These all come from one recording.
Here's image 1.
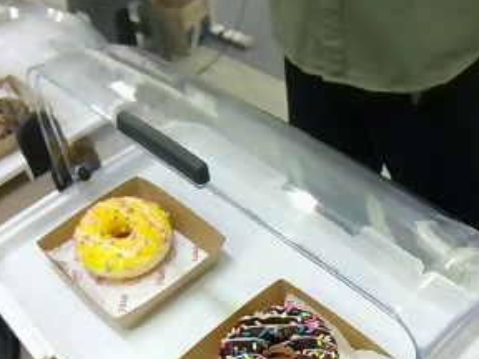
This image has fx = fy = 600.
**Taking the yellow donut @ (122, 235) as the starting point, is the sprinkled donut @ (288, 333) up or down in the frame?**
down

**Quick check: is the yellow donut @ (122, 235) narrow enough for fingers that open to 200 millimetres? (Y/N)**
Y

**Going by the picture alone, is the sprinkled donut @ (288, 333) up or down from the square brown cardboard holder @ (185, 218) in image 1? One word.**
down

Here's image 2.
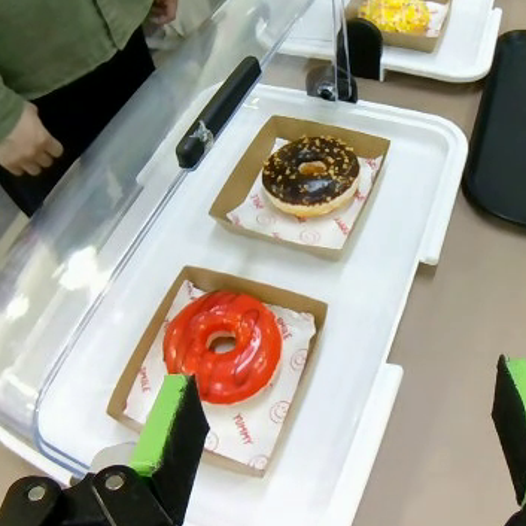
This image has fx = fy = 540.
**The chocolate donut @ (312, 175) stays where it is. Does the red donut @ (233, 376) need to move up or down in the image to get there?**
up

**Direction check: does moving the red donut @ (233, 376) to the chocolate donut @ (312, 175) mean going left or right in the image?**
right

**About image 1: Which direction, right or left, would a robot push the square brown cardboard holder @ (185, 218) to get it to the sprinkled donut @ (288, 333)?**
right

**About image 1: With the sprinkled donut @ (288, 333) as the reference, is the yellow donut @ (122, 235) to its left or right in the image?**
left

